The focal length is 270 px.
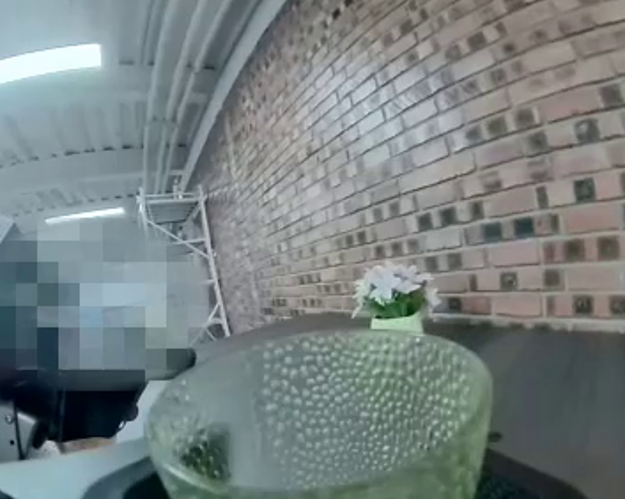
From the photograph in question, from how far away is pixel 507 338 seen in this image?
0.471 m

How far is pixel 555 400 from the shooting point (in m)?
0.230

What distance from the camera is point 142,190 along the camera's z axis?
7.587ft

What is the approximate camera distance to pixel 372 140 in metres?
0.866

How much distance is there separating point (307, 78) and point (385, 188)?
675 millimetres

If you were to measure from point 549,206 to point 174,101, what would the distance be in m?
2.593

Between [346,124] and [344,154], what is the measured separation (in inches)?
4.36

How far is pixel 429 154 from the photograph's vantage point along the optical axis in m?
0.705

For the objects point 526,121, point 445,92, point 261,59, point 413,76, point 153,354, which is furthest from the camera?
point 261,59

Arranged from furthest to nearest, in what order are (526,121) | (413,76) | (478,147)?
(413,76) → (478,147) → (526,121)

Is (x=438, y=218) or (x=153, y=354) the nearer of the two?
(x=153, y=354)

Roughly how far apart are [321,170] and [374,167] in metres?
0.290

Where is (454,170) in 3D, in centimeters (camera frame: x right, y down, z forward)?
(36.3, -21.6, 64.7)

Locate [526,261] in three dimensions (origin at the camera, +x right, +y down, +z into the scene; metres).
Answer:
(0.487, 0.008, 0.509)

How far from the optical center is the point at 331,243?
1094 mm

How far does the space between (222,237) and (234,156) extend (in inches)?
30.17

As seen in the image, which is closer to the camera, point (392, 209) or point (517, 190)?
point (517, 190)

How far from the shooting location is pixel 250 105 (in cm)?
160.6

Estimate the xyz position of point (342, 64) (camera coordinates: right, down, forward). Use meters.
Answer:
(0.104, -0.704, 0.939)

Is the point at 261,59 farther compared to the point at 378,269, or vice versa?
the point at 261,59

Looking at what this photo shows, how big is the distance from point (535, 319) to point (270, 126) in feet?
4.744

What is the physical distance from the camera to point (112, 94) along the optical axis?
1906 mm

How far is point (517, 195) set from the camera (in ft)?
1.704
